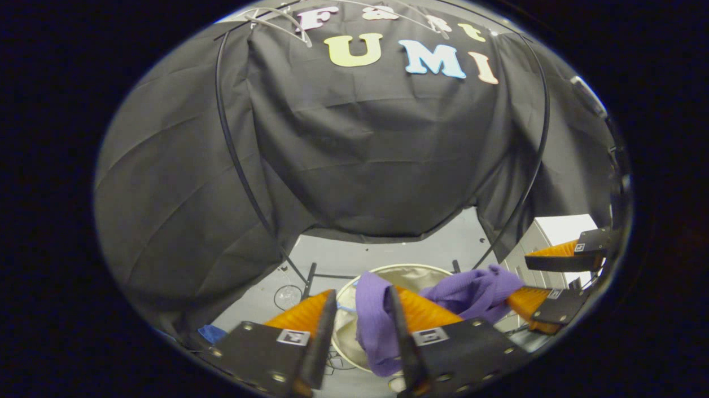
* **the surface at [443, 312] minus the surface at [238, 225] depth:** -78.5 cm
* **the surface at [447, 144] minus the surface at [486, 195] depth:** -25.7 cm
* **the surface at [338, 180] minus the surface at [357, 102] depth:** 24.6 cm
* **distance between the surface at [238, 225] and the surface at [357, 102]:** 97.6 cm
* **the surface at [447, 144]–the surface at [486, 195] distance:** 62.0 cm
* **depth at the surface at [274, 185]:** 102.1 cm
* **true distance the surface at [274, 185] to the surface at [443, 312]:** 109.8 cm
